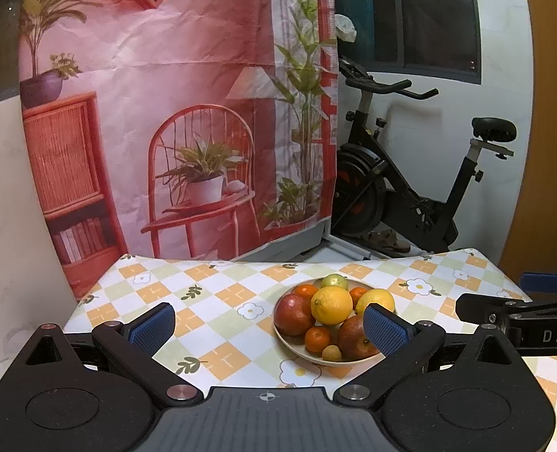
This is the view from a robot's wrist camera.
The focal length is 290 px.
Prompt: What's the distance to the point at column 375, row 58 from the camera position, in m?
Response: ~1.54 m.

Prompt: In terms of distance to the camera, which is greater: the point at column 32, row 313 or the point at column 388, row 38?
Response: The point at column 388, row 38.

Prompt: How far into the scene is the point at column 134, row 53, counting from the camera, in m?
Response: ~0.64 m.

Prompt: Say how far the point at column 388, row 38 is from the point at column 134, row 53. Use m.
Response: ~1.49 m.

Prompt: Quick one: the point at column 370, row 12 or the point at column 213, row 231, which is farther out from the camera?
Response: The point at column 370, row 12.

